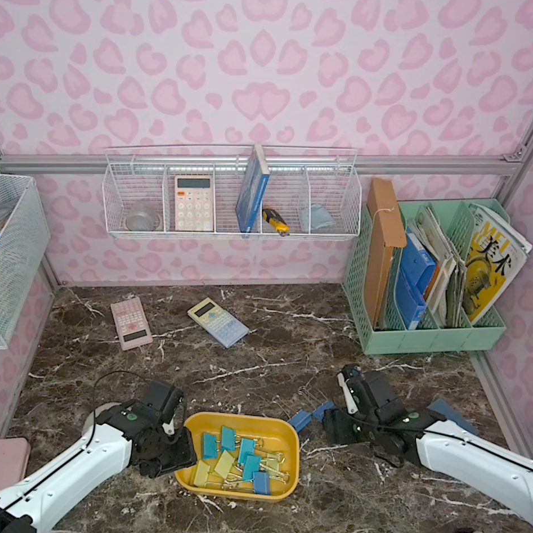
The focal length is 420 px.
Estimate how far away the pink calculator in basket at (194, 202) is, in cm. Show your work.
Edge pixels: (194, 174), (194, 231)
Physical size ≈ 13.0 cm
Apparent size = 231 - 174 = 57 px
Depth = focal length · physical size / apparent size = 420 · 13.0 / 57 = 95.8 cm
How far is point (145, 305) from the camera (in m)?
1.182
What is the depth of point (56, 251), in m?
1.185
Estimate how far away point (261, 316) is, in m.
1.158
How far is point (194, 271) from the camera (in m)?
1.251
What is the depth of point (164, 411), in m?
0.698
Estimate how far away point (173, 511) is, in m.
0.836
